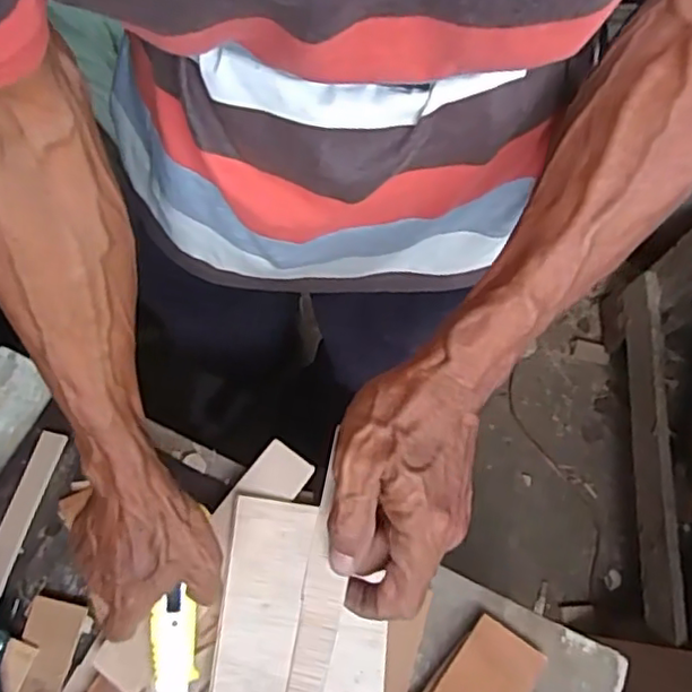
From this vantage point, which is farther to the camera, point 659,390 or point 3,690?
point 659,390

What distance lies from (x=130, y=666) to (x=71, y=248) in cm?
31.2

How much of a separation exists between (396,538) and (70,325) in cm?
19.6

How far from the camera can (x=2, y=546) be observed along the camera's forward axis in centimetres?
51.5

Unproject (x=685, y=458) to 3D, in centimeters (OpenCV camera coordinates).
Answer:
(57.2, 19.2, 123.3)

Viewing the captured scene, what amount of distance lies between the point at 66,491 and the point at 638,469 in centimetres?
87.5

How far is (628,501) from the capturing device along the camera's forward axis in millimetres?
1202

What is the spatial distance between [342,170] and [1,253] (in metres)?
0.176

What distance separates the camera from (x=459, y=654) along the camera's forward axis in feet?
1.756

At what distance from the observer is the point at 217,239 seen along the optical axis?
19.18 inches

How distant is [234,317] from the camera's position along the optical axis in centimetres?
66.4

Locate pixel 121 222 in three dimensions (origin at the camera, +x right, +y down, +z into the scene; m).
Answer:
(-0.117, -0.064, 0.361)

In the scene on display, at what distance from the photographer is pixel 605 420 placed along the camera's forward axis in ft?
4.181

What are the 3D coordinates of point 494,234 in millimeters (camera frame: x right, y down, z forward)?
(97, -73, 477)

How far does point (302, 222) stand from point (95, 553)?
249mm

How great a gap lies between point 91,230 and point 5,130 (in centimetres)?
5.9

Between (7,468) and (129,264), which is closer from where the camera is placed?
(129,264)

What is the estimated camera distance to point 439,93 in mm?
355

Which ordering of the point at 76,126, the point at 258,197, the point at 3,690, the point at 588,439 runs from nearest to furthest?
the point at 76,126 < the point at 258,197 < the point at 3,690 < the point at 588,439

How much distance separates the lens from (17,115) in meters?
0.301

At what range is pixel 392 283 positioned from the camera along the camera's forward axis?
544 mm

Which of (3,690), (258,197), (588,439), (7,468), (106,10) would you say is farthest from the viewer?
(588,439)

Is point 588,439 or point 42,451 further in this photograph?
point 588,439
